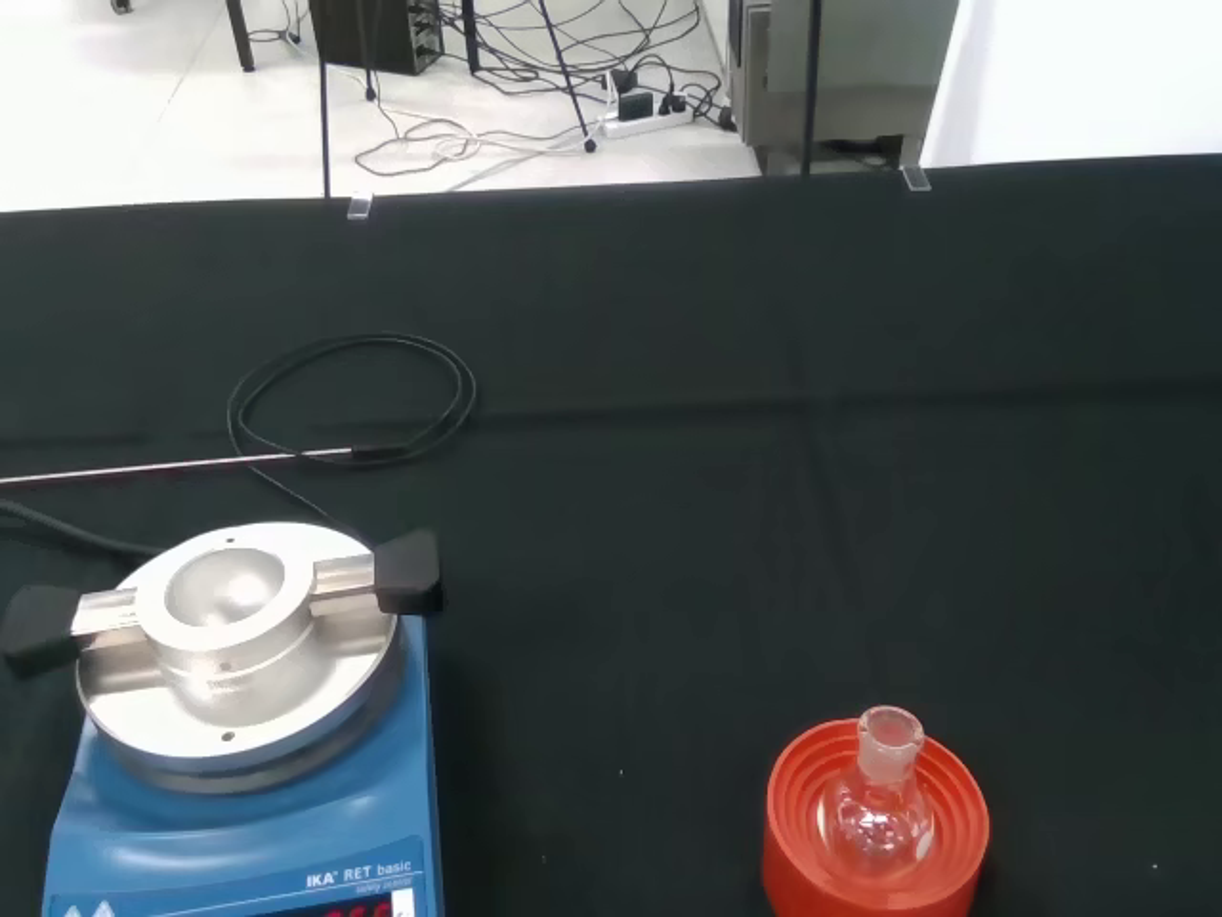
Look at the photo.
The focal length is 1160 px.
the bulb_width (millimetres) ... 43
